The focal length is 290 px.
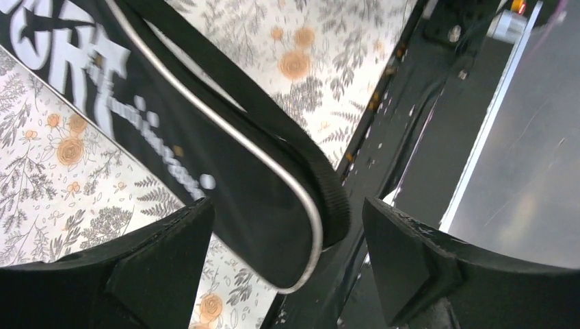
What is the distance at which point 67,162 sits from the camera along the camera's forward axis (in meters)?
0.39

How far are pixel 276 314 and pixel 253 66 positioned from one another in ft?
1.01

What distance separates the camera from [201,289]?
344 mm

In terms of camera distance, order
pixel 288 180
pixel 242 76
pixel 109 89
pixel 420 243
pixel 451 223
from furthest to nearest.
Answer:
pixel 451 223 → pixel 109 89 → pixel 242 76 → pixel 288 180 → pixel 420 243

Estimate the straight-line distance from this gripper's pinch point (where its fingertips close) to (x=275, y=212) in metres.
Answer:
0.03

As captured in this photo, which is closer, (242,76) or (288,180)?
(288,180)

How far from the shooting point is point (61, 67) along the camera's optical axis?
13.13 inches

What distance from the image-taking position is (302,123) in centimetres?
37.1

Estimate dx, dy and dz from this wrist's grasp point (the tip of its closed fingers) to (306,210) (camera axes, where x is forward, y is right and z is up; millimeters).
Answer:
(6, 10, -3)

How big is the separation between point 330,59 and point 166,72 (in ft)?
0.82

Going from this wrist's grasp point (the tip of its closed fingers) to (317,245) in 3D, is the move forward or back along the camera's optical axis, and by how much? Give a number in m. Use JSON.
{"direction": "forward", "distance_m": 0.018}

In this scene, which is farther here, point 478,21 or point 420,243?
point 478,21

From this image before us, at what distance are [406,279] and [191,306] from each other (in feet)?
0.28

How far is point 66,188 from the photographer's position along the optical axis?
0.39 meters

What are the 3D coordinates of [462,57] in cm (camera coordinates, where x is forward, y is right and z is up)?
(36.2, 21.2, 13.6)

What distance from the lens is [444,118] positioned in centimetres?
35.2

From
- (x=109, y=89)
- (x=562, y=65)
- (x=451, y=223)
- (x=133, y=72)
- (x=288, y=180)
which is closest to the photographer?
(x=288, y=180)

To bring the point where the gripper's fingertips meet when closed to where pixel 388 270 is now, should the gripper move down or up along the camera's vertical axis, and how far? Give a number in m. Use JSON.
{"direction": "down", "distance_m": 0.019}

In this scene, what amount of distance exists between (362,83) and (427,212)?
175 millimetres

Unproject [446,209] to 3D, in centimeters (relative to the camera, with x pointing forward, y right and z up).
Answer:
(33.2, 17.7, -4.7)

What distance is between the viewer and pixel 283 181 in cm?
16.2

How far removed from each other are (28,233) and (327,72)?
44.1 centimetres

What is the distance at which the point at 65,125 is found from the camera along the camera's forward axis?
15.91 inches

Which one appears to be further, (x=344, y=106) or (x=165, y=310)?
(x=344, y=106)

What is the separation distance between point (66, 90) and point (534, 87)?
55.4cm

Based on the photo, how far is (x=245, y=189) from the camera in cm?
18.6

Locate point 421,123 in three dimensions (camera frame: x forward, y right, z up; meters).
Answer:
(0.355, 0.158, 0.054)
